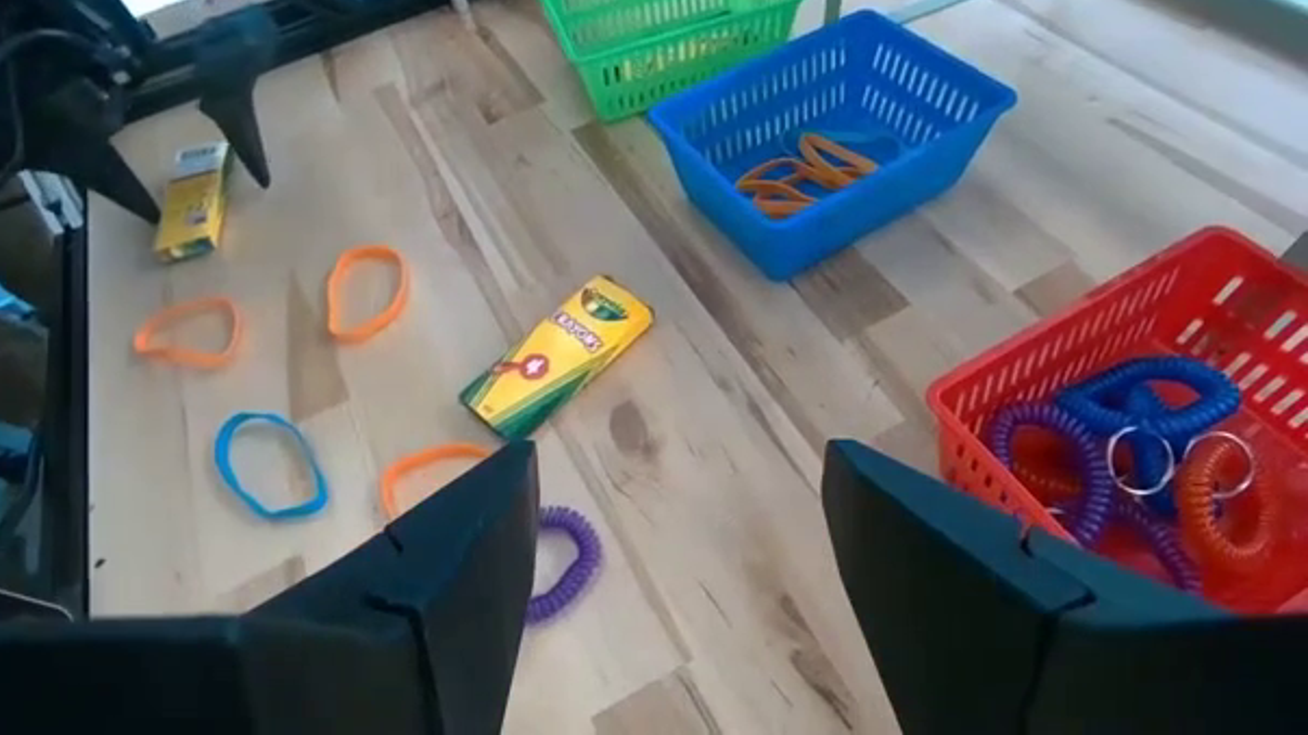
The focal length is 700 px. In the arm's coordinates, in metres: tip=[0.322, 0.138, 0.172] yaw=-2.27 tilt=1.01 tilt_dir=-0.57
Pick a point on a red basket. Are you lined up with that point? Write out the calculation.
Red basket: at (1209, 302)
Spot straight below the gripper: (754, 689)
Gap right in the image ≈ 0.203 m
Gap up in the image ≈ 0.138 m
Image right, in the arm's axes = (cos(yaw), sin(yaw)) = (cos(-2.27), sin(-2.27)) = (-0.644, -0.765)
Image up, in the arm's axes = (-sin(yaw), cos(yaw)) = (0.765, -0.644)
Move = gap right · image right + gap up · image up = 0.203 · (-0.644, -0.765) + 0.138 · (0.765, -0.644) = (-0.025, -0.244) m
Goal = tip + move = (0.322, 0.138) + (-0.025, -0.244) = (0.297, -0.106) m
Distance to move = √((-0.025)² + (-0.244)²) = 0.245 m
Lined up (within 0.02 m)? 0.245 ≥ 0.02, so no
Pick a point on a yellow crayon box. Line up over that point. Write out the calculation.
Yellow crayon box: at (578, 341)
Spot straight below the gripper: (754, 689)
Gap right in the image ≈ -0.070 m
Gap up in the image ≈ 0.156 m
Image right, in the arm's axes = (cos(yaw), sin(yaw)) = (cos(-2.27), sin(-2.27)) = (-0.644, -0.765)
Image up, in the arm's axes = (-sin(yaw), cos(yaw)) = (0.765, -0.644)
Move = gap right · image right + gap up · image up = -0.070 · (-0.644, -0.765) + 0.156 · (0.765, -0.644) = (0.164, -0.047) m
Goal = tip + move = (0.322, 0.138) + (0.164, -0.047) = (0.486, 0.091) m
Distance to move = √(0.164² + (-0.047)²) = 0.171 m
Already lined up (within 0.02 m)? 0.171 ≥ 0.02, so no
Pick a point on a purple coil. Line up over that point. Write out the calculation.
Purple coil: at (558, 519)
Spot straight below the gripper: (754, 689)
Gap right in the image ≈ -0.076 m
Gap up in the image ≈ 0.067 m
Image right, in the arm's axes = (cos(yaw), sin(yaw)) = (cos(-2.27), sin(-2.27)) = (-0.644, -0.765)
Image up, in the arm's axes = (-sin(yaw), cos(yaw)) = (0.765, -0.644)
Move = gap right · image right + gap up · image up = -0.076 · (-0.644, -0.765) + 0.067 · (0.765, -0.644) = (0.100, 0.015) m
Goal = tip + move = (0.322, 0.138) + (0.100, 0.015) = (0.422, 0.153) m
Distance to move = √(0.100² + 0.015²) = 0.101 m
Already lined up (within 0.02 m)? 0.101 ≥ 0.02, so no
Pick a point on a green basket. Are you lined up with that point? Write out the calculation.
Green basket: at (649, 40)
Spot straight below the gripper: (754, 689)
Gap right in the image ≈ -0.025 m
Gap up in the image ≈ 0.349 m
Image right, in the arm's axes = (cos(yaw), sin(yaw)) = (cos(-2.27), sin(-2.27)) = (-0.644, -0.765)
Image up, in the arm's axes = (-sin(yaw), cos(yaw)) = (0.765, -0.644)
Move = gap right · image right + gap up · image up = -0.025 · (-0.644, -0.765) + 0.349 · (0.765, -0.644) = (0.283, -0.206) m
Goal = tip + move = (0.322, 0.138) + (0.283, -0.206) = (0.605, -0.068) m
Distance to move = √(0.283² + (-0.206)²) = 0.350 m
Lined up (within 0.02 m)? 0.350 ≥ 0.02, so no
